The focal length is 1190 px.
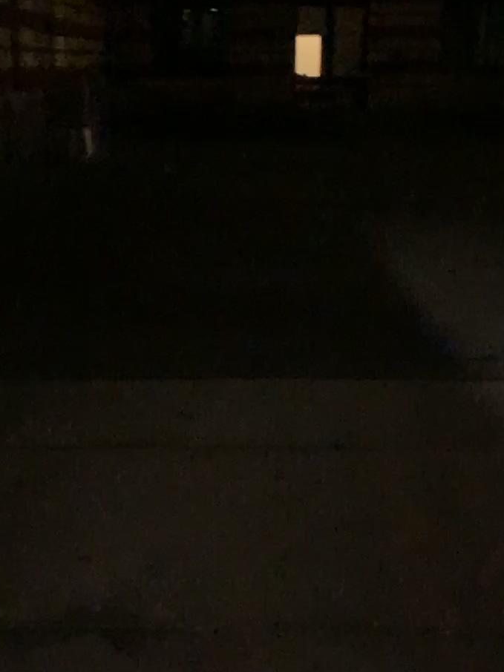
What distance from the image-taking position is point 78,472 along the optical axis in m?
3.76

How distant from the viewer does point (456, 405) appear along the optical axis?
4414 mm

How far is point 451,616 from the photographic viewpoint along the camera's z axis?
2.95 metres

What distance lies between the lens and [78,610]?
9.62 ft

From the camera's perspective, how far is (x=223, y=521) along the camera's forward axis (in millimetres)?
3435

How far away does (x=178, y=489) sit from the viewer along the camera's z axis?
12.0ft
